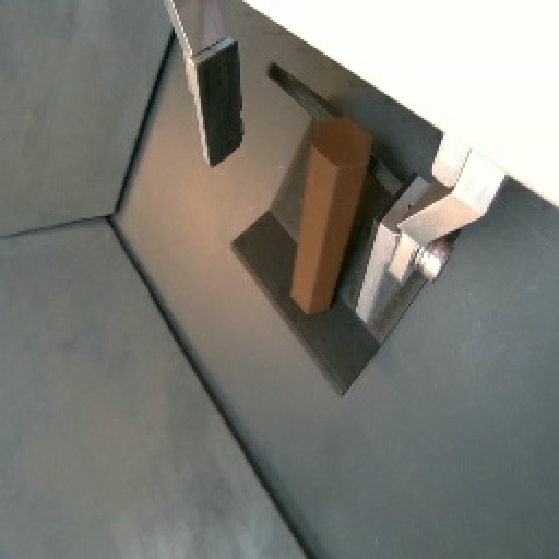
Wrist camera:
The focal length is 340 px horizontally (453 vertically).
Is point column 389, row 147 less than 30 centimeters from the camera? yes
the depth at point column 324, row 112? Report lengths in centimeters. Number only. 19.6
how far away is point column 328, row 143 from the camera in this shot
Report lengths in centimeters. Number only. 17.0
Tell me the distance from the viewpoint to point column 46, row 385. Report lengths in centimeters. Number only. 33.9
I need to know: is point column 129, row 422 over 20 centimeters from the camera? yes
